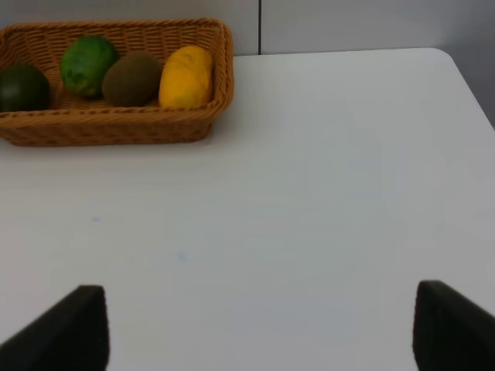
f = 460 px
Along where the gripper points, the separation between its tips and the orange mango is 0.426 meters.
Laterally, the orange mango lies away from the gripper tips by 0.070 meters left.
The gap from the gripper tips to the light orange-tan basket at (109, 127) is around 0.418 meters.
